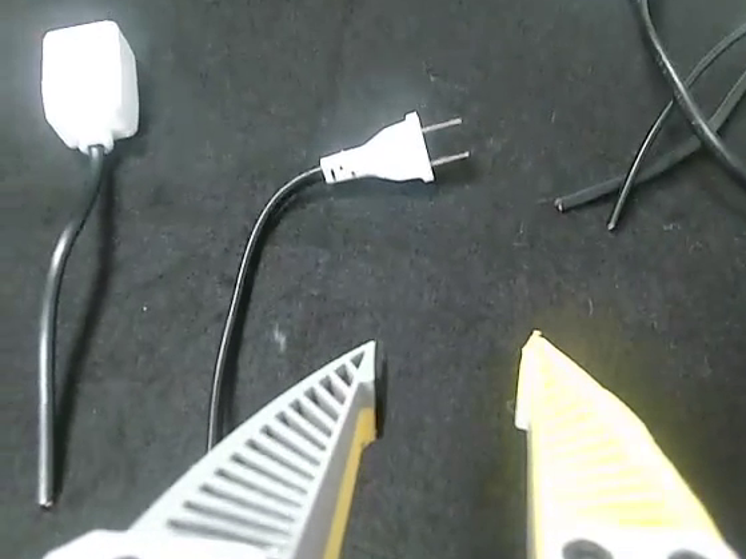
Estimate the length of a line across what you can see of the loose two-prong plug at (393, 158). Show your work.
Actual size ~ 2.0 cm
Edges: (393, 123), (394, 181)
Size in pixels = sqrt((394 - 393)**2 + (181 - 123)**2) = 58 px
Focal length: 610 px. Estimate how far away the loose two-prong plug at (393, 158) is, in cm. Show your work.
Distance from the camera = focal length * actual size / size in pixels = 610 * 2.0 / 58 = 21.0 cm
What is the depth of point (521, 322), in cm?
19.3
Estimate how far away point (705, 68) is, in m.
0.235
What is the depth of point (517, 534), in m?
0.162
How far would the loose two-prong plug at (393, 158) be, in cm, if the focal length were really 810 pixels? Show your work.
Distance from the camera = focal length * actual size / size in pixels = 810 * 2.0 / 58 = 27.9 cm
